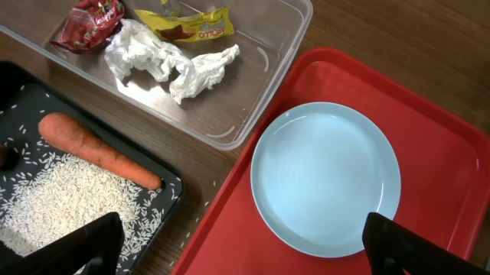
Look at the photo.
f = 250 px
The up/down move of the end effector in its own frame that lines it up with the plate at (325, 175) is 110 millimetres down.
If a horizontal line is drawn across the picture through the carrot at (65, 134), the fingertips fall below it.
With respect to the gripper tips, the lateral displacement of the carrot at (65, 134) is 201 millimetres to the left.
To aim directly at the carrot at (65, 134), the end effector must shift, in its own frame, down.
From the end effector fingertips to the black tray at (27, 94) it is 365 millimetres.
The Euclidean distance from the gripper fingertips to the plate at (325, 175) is 246 millimetres.
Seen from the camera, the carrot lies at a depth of 276 millimetres.
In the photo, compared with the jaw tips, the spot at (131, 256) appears lower.
